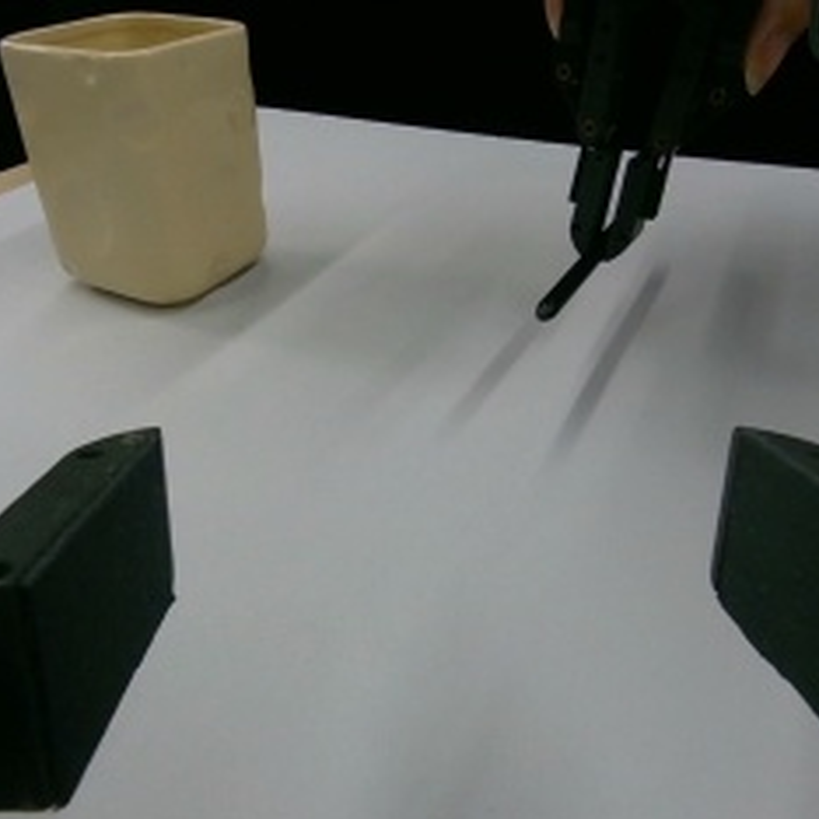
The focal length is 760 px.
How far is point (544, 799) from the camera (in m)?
0.17
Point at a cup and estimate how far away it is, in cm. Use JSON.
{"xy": [138, 152], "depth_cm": 30.6}
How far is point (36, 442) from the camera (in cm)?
27.3
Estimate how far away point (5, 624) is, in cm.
6.5
